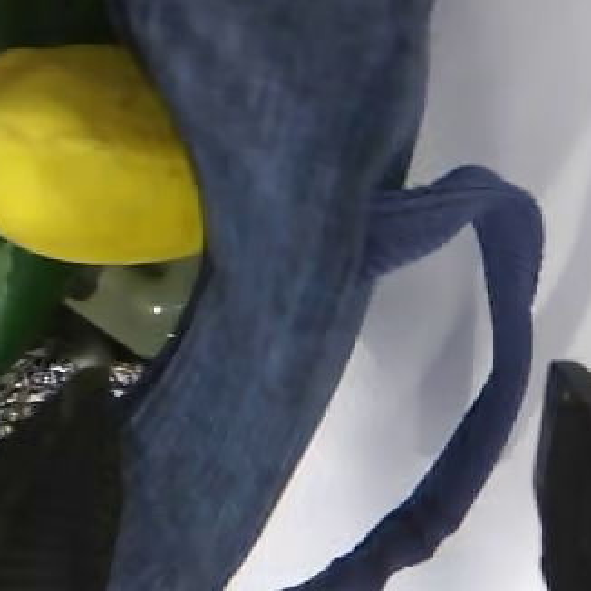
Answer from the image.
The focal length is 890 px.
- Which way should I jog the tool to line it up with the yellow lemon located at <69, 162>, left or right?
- Left.
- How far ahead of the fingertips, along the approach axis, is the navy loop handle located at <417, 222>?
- 3.2 cm.
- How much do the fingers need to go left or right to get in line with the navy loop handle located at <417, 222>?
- Right by 1.6 cm.
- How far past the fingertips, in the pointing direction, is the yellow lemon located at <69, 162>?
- 6.0 cm.
